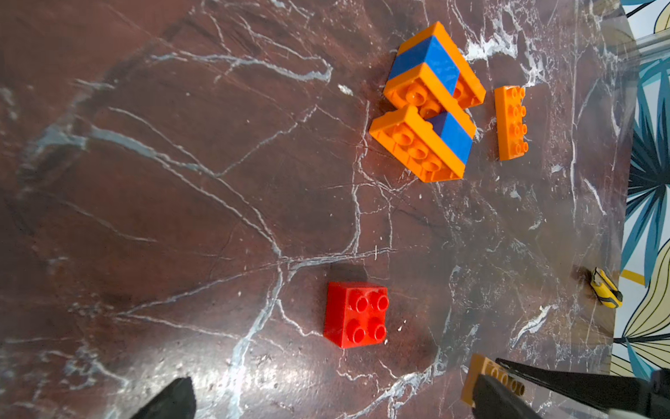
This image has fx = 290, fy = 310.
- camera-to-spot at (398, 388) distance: 21 cm
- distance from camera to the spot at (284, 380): 16 cm
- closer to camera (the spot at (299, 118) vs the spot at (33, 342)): The spot at (33, 342)
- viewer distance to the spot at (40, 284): 10 cm
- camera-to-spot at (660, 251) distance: 56 cm
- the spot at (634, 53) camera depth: 59 cm
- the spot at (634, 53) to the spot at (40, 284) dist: 90 cm
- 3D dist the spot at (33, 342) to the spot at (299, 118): 14 cm
